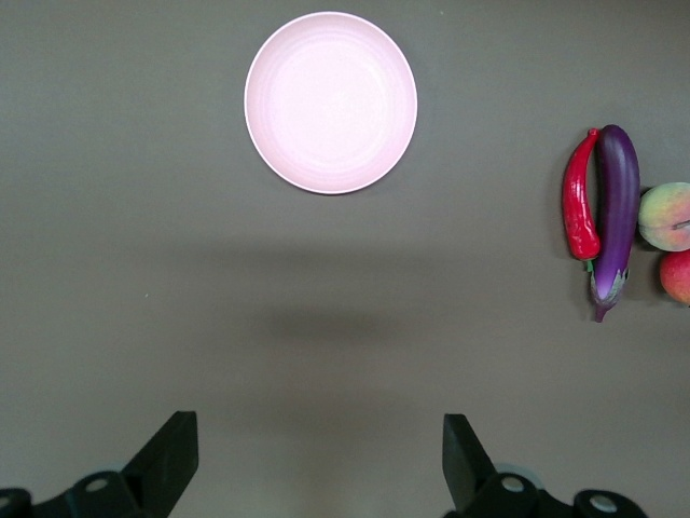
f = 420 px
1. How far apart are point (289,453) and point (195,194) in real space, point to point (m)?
About 0.374m.
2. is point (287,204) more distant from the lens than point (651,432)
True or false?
False.
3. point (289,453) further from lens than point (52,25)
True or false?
True.
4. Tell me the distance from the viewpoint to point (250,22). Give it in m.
About 0.476m.
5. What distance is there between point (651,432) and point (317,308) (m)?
About 0.513m.
